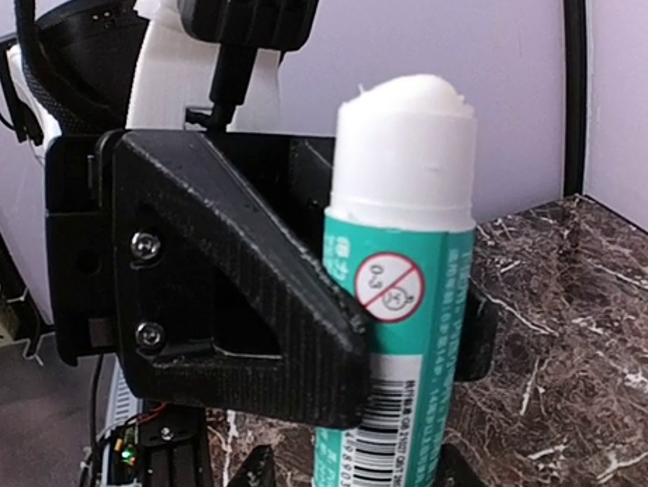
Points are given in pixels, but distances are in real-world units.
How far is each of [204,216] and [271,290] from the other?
21mm

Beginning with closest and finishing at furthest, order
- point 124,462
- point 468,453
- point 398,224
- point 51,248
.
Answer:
point 398,224 < point 51,248 < point 468,453 < point 124,462

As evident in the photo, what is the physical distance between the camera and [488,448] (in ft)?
1.39

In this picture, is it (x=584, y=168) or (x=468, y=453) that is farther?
(x=584, y=168)

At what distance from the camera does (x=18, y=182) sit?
2.006ft

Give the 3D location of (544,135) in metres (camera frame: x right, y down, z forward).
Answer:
(0.405, -0.196, 0.807)

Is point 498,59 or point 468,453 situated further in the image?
point 498,59

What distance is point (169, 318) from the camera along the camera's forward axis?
4.30 inches

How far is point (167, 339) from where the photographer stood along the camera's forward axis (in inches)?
4.35

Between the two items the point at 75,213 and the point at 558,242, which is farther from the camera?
the point at 558,242

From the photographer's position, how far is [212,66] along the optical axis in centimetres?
13.7

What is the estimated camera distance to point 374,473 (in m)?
0.07

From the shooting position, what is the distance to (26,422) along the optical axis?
53.6 centimetres

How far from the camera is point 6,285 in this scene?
654mm

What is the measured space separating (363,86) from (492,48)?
0.23 meters

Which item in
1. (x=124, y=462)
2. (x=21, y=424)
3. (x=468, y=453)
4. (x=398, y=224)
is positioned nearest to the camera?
(x=398, y=224)

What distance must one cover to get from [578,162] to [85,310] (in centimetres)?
90.8

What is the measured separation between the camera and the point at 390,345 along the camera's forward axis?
0.07 meters

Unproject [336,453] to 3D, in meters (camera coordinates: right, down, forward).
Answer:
(0.002, 0.035, 0.075)

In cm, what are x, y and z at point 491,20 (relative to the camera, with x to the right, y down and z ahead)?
(26.6, -35.6, 68.2)

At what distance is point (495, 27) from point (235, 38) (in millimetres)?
710

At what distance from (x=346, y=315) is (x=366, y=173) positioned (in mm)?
20

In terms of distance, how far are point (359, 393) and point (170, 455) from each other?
1.638 feet
